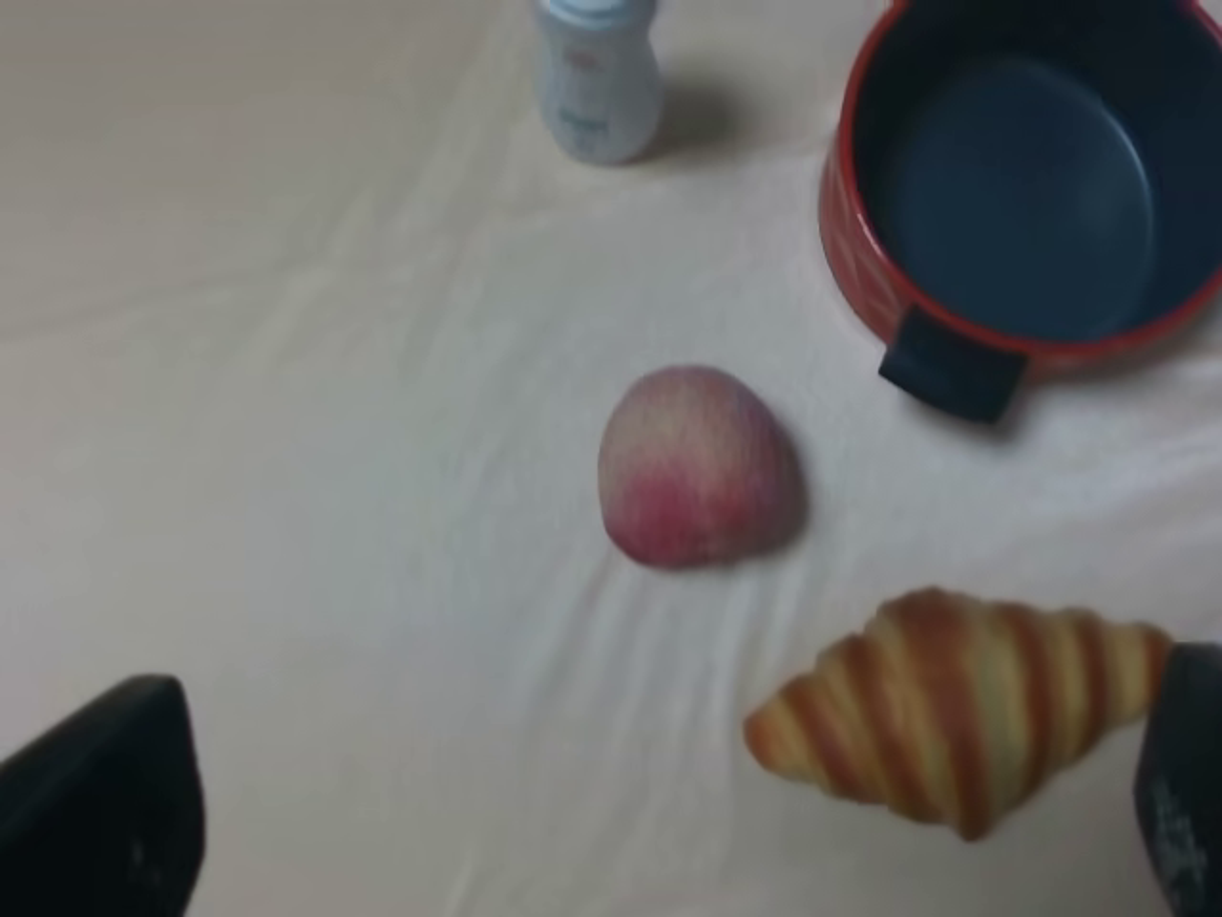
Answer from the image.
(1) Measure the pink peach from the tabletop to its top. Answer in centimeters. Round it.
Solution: About 7 centimetres
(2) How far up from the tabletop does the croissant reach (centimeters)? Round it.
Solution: About 5 centimetres
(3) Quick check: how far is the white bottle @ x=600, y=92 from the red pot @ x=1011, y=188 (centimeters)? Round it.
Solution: About 17 centimetres
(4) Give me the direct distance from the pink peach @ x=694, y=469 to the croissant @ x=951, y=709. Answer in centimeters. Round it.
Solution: About 12 centimetres
